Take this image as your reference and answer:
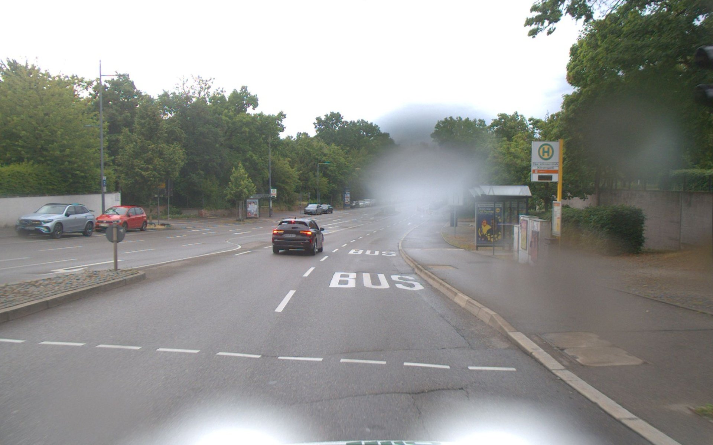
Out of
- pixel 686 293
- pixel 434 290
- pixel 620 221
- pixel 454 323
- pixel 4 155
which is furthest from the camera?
pixel 4 155

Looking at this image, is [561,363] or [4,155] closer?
[561,363]

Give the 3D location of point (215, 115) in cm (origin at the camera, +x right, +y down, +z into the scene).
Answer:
(-1789, -1199, 7308)

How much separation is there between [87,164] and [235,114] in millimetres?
37499

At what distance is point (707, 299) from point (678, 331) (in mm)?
3337

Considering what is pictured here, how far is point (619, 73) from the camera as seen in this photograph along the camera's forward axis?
1778cm

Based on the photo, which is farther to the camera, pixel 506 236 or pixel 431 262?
pixel 506 236

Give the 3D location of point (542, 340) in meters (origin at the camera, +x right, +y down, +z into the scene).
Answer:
(2.21, 1.43, 7.34)

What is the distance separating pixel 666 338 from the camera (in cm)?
732

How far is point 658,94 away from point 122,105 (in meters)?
54.6

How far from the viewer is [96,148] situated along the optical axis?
1789 inches

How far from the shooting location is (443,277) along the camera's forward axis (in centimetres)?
1427

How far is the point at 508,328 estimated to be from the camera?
8.10 meters

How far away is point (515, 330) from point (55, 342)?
5.58 m

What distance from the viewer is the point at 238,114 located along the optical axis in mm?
79448

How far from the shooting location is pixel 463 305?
10.8 metres

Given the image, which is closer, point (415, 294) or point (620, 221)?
point (415, 294)

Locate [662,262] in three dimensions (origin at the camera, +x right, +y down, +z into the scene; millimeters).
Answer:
(8536, 1188, 17059)

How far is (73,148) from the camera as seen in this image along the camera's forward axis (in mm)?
41501

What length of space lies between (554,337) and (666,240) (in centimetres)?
2000

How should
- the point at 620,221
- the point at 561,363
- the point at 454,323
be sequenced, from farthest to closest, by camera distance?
the point at 620,221 > the point at 454,323 > the point at 561,363

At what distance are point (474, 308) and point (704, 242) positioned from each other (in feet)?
51.8

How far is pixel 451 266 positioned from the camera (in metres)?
18.0
